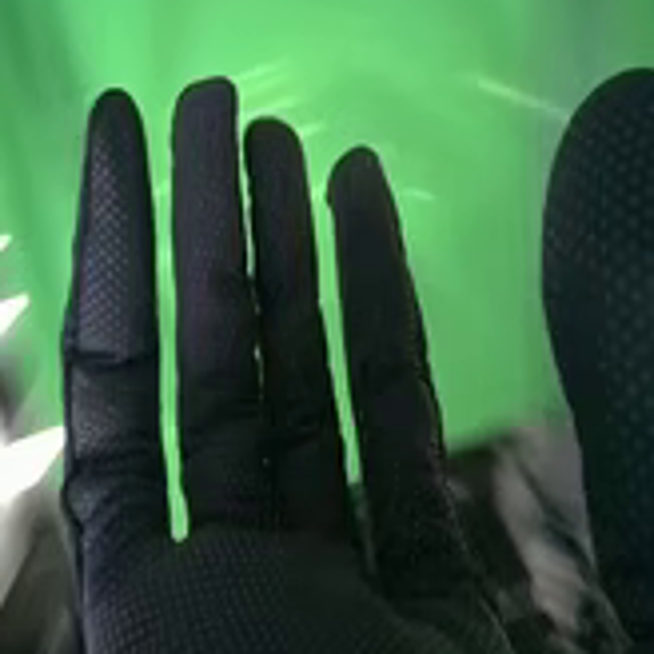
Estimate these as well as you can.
Determine whether the surface at (237, 9) is located at a distance greater than 1500 millimetres from the camera. No.
What's the camera's distance to the surface at (432, 45) in millimetres? Answer in a sentence. I'd estimate 1098 millimetres.
What's the camera depth reading for the surface at (468, 189) in millimetres? Answer in a sentence. It's roughly 1212 millimetres from the lens.
Give me the range from the camera to the surface at (472, 13). (in millimetres) Tell me briefly. 1107 millimetres from the camera.
In the actual world, the surface at (432, 45) is how far from the surface at (456, 153) in millimetres? Tell me briefly. Around 173 millimetres.
Distance from the surface at (468, 189) to the surface at (237, 9) in millimetres? Tell me briefly. Roughly 647 millimetres.
How much distance separates the camera from the surface at (456, 49) in millimetres? Answer in a sentence. The depth is 1115 millimetres.
Can you tell how far the surface at (456, 153) is from the camera in millimetres? Answer in a sentence. I'd say 1181 millimetres.
